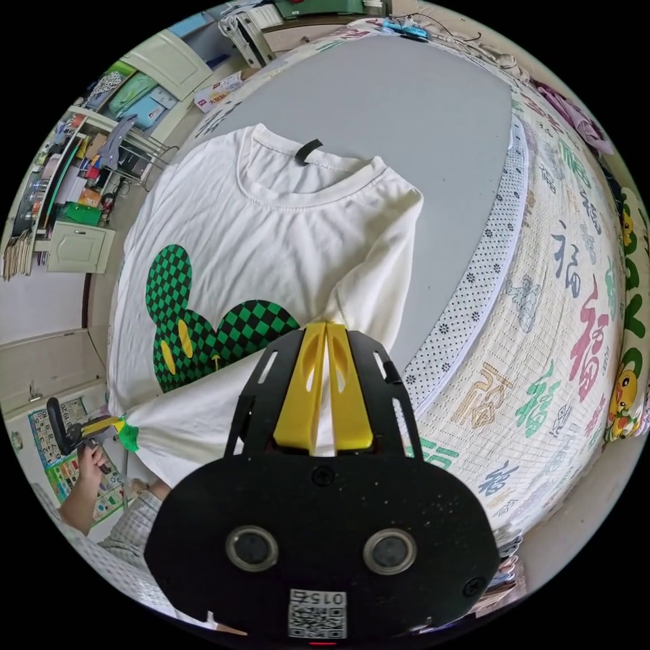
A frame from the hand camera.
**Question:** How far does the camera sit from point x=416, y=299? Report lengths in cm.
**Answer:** 17.6cm

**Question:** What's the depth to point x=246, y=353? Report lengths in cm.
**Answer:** 20.7cm

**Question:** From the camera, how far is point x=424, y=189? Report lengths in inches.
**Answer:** 6.2in

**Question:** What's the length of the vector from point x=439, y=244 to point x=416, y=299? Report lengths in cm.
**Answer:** 6.6cm

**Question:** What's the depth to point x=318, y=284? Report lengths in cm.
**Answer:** 18.6cm

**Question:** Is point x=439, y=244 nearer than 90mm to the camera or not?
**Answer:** No

